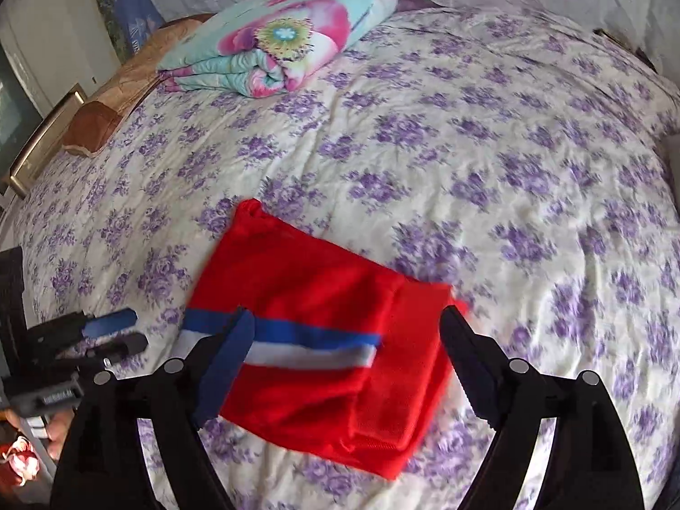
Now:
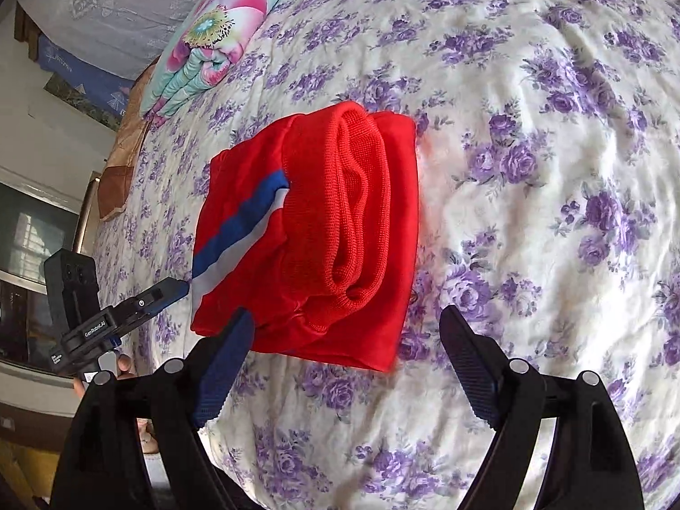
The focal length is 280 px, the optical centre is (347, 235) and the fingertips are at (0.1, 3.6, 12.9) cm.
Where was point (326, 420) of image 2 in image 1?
[321, 501]
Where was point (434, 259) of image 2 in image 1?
[444, 414]
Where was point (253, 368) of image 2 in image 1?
[243, 442]
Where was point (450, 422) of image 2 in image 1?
out of view
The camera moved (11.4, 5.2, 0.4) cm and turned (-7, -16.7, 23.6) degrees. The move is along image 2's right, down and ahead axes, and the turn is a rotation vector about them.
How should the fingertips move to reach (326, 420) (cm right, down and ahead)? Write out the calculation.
In image 1: (321, 501)
Lens distortion: too large to triangulate
Estimated depth ≈ 14.6 cm
Right of the camera ≈ -1.3 cm
Down from the camera ≈ 11.4 cm
From the fingertips = (right, down, depth) - fingertips = (-1.3, 11.4, 14.6) - (0.1, 3.6, 12.9) = (-1.4, 7.8, 1.7) cm
If I closed now, would that point be between the fingertips? no
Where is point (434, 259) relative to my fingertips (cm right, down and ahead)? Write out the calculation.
In image 1: (444, 414)
Lens distortion: too large to triangulate
Estimated depth ≈ 14.2 cm
Right of the camera = (x - centre x) · depth / focal length = (434 - 347) · 14.2 / 280 = 4.4 cm
Down from the camera = (y - centre y) · depth / focal length = (259 - 235) · 14.2 / 280 = 1.2 cm
From the fingertips = (right, down, depth) - fingertips = (4.4, 1.2, 14.2) - (0.1, 3.6, 12.9) = (4.3, -2.4, 1.3) cm
If I closed now, would that point be between the fingertips? no
